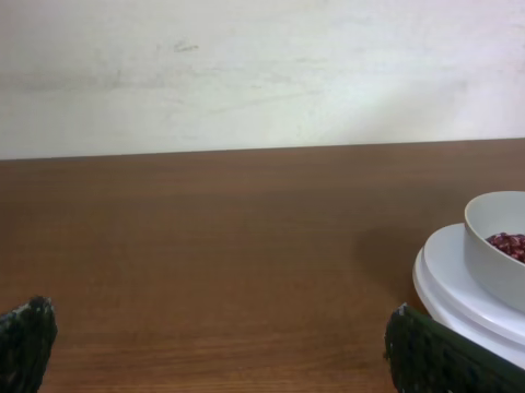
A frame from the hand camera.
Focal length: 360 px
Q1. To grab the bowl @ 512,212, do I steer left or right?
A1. Right.

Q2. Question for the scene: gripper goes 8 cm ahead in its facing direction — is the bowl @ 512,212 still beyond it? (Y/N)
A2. Y.

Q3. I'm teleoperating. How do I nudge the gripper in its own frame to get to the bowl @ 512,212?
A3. Right: 25.0 cm, down: 7.5 cm, forward: 20.1 cm.

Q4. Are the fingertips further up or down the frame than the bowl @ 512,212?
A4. Down.

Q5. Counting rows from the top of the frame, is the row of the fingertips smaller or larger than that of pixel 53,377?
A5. Smaller.

